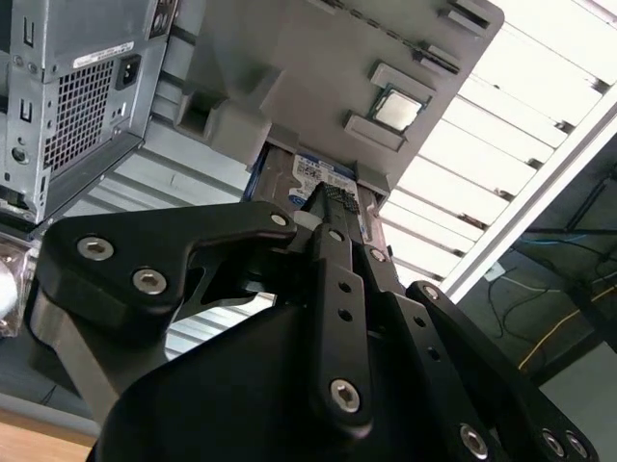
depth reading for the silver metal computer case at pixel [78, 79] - 23.4cm
